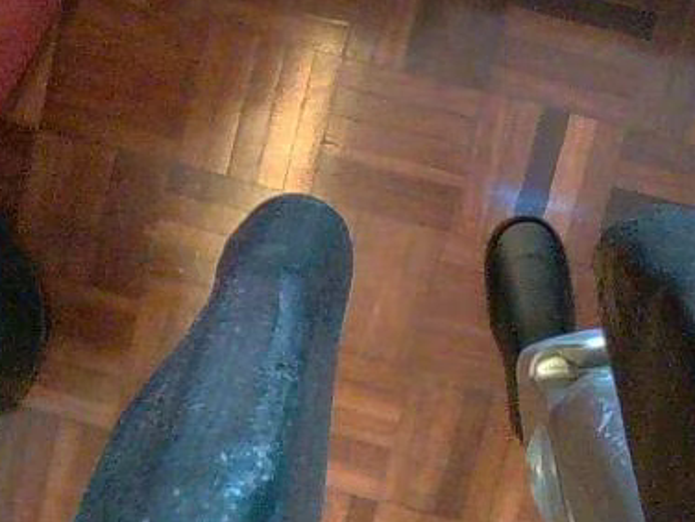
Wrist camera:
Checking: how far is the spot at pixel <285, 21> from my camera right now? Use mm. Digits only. 655
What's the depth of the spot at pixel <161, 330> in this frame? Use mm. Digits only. 718
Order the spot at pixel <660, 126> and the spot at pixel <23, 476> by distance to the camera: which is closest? spot at pixel <660, 126>
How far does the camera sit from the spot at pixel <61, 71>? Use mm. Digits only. 693
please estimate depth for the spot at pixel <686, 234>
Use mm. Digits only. 85
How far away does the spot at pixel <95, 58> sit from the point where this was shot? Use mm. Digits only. 686
